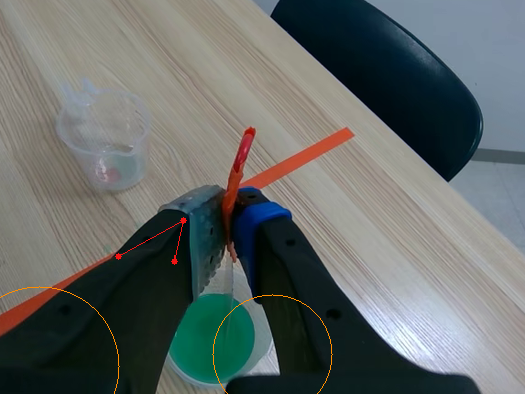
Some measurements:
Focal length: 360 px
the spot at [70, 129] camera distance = 38 cm
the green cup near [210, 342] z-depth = 35 cm
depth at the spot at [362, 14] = 59 cm
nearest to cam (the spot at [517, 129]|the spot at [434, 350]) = The spot at [434, 350]
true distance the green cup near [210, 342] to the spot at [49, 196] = 25 cm
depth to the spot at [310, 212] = 46 cm
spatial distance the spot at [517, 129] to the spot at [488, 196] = 29 cm
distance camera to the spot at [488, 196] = 149 cm
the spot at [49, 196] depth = 41 cm
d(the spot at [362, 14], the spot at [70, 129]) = 49 cm
